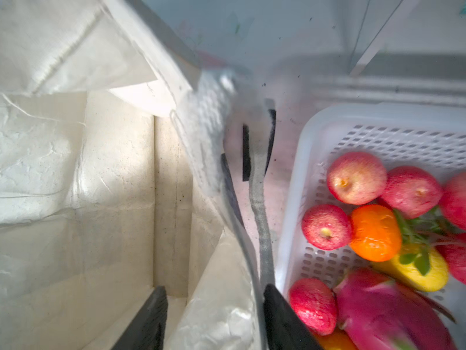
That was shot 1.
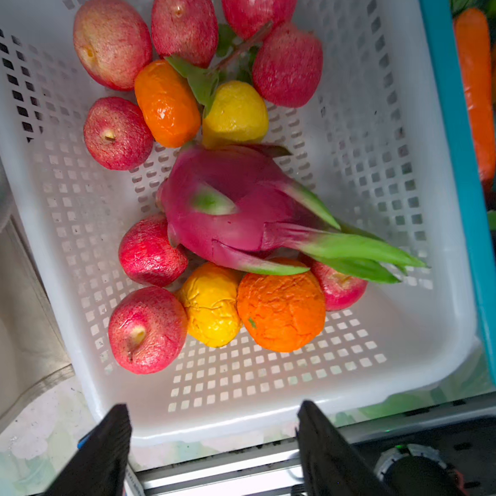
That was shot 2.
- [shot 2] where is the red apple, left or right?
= left
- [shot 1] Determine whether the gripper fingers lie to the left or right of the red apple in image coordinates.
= left
